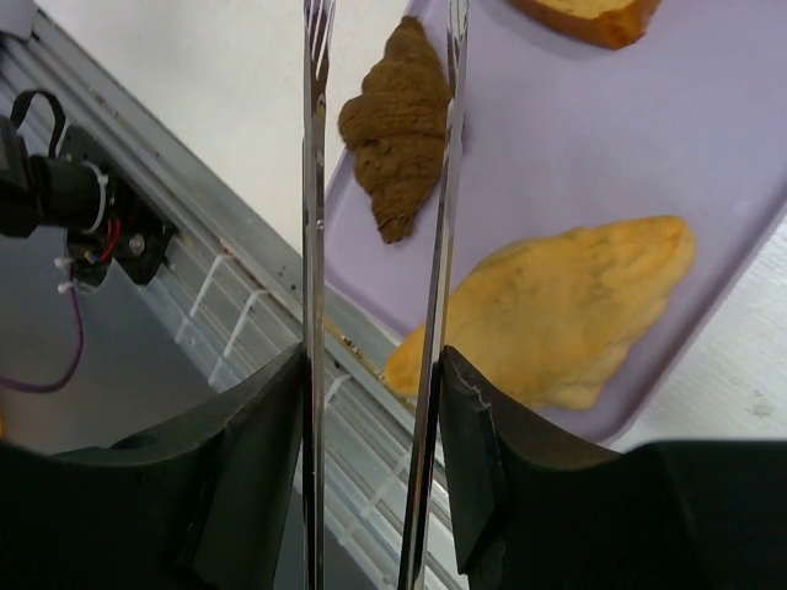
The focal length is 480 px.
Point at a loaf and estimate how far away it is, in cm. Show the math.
Location: (547, 316)
Edge pixels: (510, 244), (636, 339)
Span in pixels = sqrt((636 - 510)**2 + (339 - 244)**2) = 158 px
True span ~ 6.8 cm
Depth = focal length * true span / span in pixels = 480 * 6.8 / 158 = 20.7 cm
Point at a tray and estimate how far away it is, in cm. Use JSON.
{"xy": [668, 125], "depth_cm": 22.4}
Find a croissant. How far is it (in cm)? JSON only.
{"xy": [391, 125], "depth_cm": 24.7}
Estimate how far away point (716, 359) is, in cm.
21.9
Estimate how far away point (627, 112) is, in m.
0.232
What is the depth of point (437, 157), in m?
0.258
